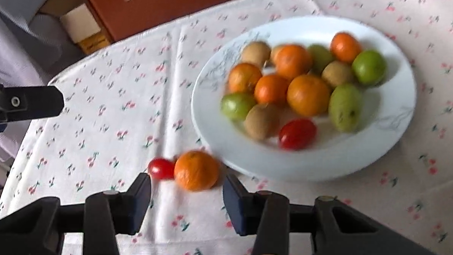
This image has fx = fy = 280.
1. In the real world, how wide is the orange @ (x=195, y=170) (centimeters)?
3.4
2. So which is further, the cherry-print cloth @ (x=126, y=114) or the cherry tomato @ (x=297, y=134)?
cherry-print cloth
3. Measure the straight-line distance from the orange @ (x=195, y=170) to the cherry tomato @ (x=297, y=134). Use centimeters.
7.8
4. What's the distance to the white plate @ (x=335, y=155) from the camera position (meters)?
0.177
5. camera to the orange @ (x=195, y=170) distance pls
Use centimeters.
20.3
